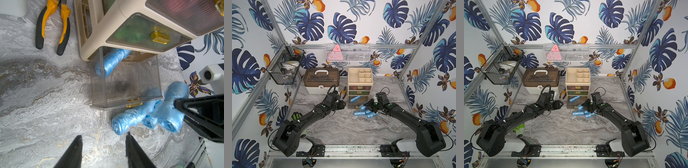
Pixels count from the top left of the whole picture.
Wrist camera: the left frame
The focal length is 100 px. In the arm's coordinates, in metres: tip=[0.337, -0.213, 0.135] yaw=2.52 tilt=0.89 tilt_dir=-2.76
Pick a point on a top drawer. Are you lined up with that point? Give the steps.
Top drawer: at (196, 15)
Where the gripper would land if it went straight down: (70, 126)
Gap right in the picture: about 0.097 m
Gap up in the picture: about 0.137 m
Picture right, in the arm's axes = (cos(yaw), sin(yaw)) = (cos(2.52), sin(2.52)) = (-0.813, 0.582)
Picture up, in the arm's axes = (-sin(yaw), cos(yaw)) = (-0.582, -0.813)
Move = gap right * picture right + gap up * picture up = 0.097 * (-0.813, 0.582) + 0.137 * (-0.582, -0.813) = (-0.159, -0.055) m
New position = tip + move = (0.337, -0.213) + (-0.159, -0.055) = (0.178, -0.268) m
Distance to move = sqrt((-0.159)^2 + (-0.055)^2) = 0.168 m
Lined up (within 0.02 m)? 0.168 >= 0.02, so no
